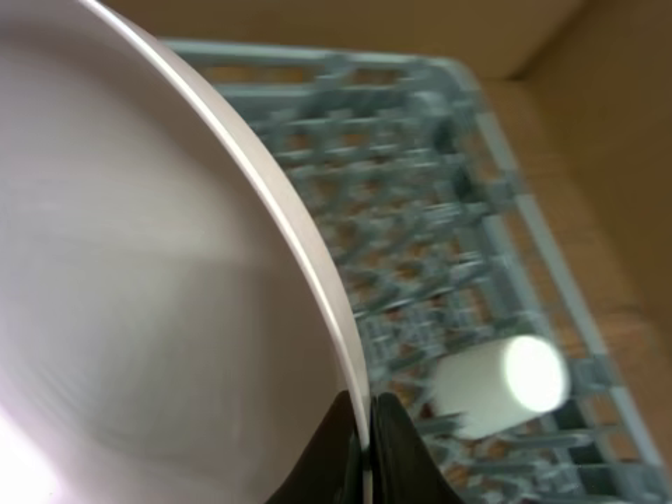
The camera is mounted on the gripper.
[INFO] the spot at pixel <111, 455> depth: 0.14 m.
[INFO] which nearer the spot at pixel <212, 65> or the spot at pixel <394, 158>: The spot at pixel <212, 65>.
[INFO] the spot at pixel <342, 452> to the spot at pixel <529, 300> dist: 0.41 m.
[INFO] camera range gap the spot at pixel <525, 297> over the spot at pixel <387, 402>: 0.35 m.
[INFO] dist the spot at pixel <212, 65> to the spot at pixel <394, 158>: 0.21 m.
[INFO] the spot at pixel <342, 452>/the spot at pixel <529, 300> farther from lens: The spot at pixel <529, 300>.
